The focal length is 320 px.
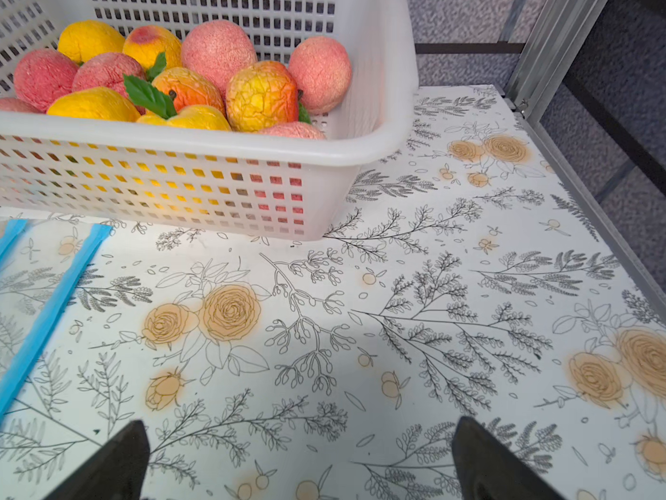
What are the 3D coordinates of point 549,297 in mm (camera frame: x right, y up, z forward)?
(143, -30, 232)

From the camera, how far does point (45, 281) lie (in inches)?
7.96

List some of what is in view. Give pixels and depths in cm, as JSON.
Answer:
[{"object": "white slotted basket", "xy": [132, 178], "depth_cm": 18.2}]

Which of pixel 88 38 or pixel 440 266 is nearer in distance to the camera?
pixel 440 266

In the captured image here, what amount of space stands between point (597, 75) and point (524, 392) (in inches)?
13.64

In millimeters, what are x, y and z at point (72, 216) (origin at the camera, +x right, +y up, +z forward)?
(-211, 25, 237)

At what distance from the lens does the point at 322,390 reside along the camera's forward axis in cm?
18.0

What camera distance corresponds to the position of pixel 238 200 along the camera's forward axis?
0.638 ft

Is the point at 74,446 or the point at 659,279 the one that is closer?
the point at 74,446

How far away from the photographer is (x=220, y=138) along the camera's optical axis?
144mm

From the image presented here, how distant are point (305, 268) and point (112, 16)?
35.5cm

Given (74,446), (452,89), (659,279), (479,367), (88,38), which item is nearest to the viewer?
(74,446)

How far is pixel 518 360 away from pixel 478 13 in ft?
1.259

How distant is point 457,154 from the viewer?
1.050 ft

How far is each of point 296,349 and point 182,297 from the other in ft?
0.278

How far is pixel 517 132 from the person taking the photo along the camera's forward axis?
0.350 metres

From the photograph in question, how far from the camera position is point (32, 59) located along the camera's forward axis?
0.239 meters

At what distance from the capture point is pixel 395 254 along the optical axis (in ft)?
0.794
